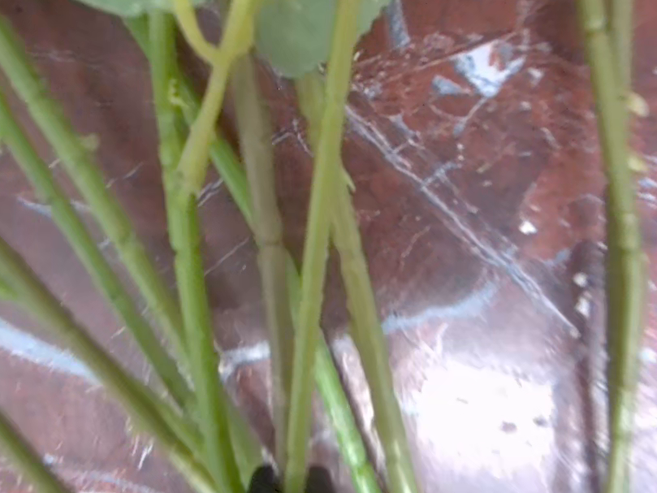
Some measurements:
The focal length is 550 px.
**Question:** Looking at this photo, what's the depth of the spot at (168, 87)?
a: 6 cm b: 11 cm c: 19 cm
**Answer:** b: 11 cm

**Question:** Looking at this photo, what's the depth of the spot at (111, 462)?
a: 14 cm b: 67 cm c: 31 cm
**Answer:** a: 14 cm

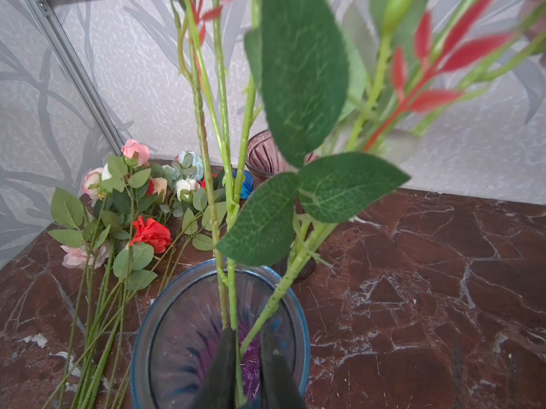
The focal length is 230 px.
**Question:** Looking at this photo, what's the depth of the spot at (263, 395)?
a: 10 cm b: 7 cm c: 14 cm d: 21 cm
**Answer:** b: 7 cm

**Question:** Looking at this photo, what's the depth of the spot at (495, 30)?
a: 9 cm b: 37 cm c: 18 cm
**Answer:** b: 37 cm

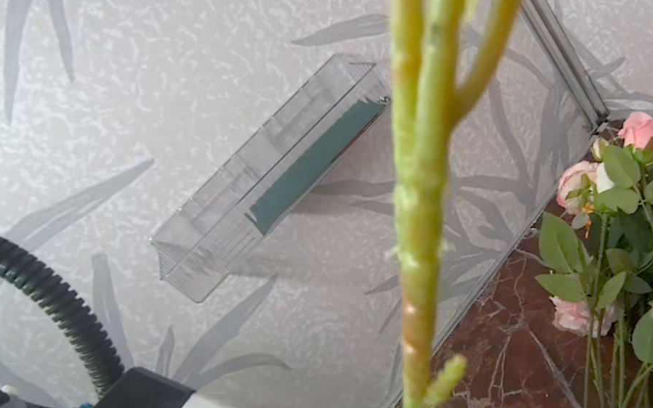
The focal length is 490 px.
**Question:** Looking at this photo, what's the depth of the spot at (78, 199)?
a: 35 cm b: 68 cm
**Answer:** b: 68 cm

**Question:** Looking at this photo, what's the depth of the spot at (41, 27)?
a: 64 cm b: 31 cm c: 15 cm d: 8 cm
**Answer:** a: 64 cm

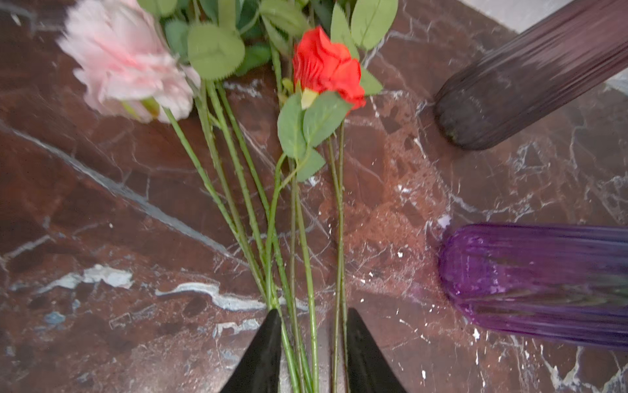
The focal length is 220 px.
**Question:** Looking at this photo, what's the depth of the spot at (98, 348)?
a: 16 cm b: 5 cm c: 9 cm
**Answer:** a: 16 cm

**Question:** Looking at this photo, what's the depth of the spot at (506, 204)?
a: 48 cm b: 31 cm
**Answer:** b: 31 cm

